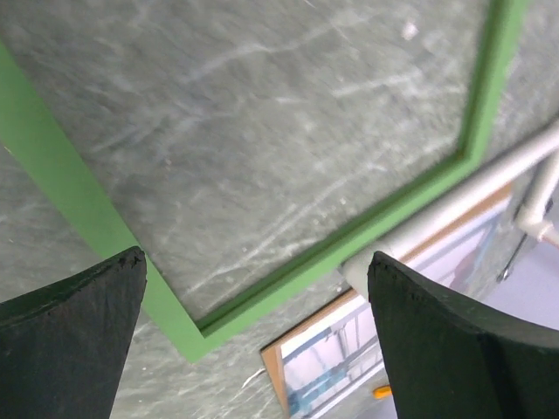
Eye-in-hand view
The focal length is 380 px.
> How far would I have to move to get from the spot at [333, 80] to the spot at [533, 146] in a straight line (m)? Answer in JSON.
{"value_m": 0.341}
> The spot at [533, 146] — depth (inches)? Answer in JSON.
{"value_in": 17.7}
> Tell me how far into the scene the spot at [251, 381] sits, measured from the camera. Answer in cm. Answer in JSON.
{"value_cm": 41.5}
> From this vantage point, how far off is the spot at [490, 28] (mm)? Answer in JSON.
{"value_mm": 295}
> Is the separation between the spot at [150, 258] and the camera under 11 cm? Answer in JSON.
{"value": false}
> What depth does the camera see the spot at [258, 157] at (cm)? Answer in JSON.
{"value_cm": 24.0}
